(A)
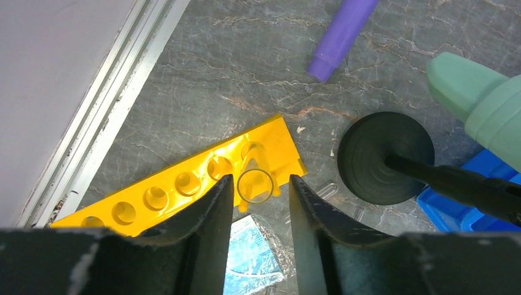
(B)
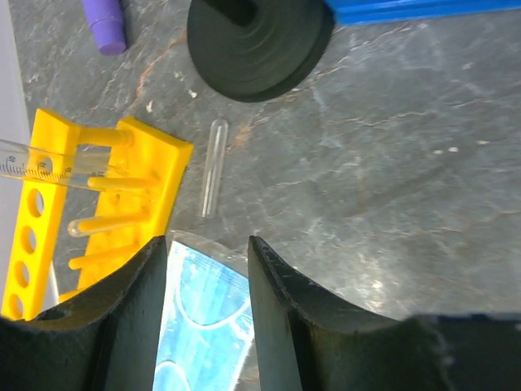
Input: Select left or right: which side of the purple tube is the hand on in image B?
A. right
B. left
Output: A. right
